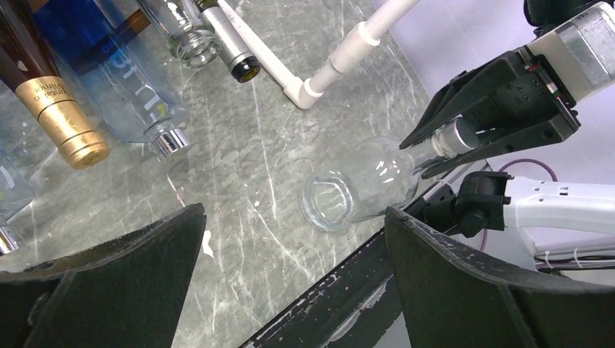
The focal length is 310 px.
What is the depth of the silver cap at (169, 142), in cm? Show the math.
Real size ≈ 2.7 cm
Opposite edges: (159, 148), (184, 135)
Size in the image = √((184 - 159)² + (148 - 135)²) = 28 px
Distance from the camera = focal length · real size / size in the image = 310 · 2.7 / 28 = 29.9 cm
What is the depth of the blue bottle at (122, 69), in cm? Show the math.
Real size ≈ 7.9 cm
Opposite edges: (87, 95), (148, 51)
Size in the image = √((148 - 87)² + (95 - 51)²) = 75 px
Distance from the camera = focal length · real size / size in the image = 310 · 7.9 / 75 = 32.7 cm
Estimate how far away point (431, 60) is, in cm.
74.5
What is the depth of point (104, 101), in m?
0.303
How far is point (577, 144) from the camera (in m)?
0.610
